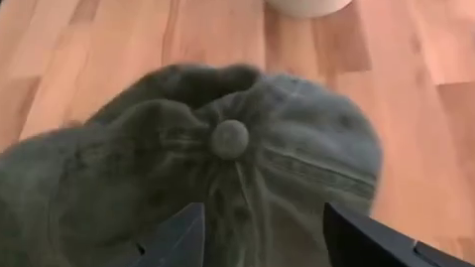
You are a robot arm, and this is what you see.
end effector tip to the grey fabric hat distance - 2.6in
